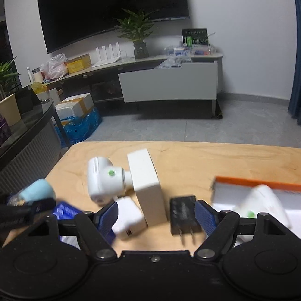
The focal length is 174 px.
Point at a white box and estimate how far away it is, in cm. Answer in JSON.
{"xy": [149, 187], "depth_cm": 15.4}
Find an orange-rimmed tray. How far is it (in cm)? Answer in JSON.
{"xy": [277, 185], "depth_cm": 15.8}
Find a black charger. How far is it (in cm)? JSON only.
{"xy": [183, 214], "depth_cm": 18.3}
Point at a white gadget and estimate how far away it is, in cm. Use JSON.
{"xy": [102, 179], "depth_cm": 21.1}
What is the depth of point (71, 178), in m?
0.284
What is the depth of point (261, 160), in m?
0.254
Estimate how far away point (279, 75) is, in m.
1.020
